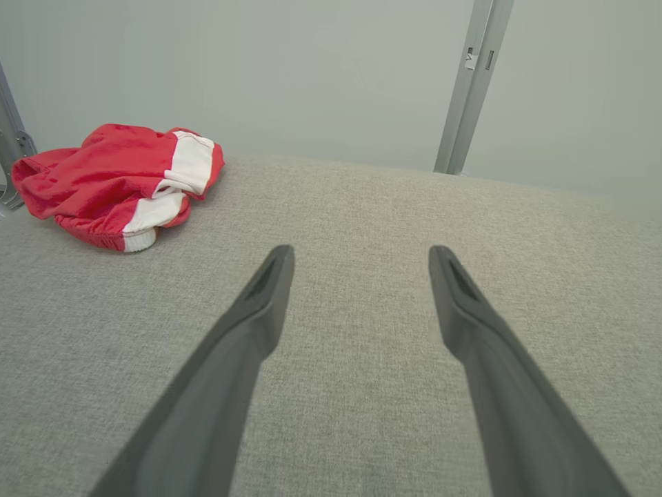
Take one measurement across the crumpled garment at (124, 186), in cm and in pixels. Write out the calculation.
True size ≈ 18.1 cm
Opposite edges: (45, 219), (220, 147)
Size in pixels = √((220 − 45)² + (219 − 147)²) = 189 px
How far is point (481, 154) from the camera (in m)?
0.77
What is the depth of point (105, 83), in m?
0.70
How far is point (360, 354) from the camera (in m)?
0.21
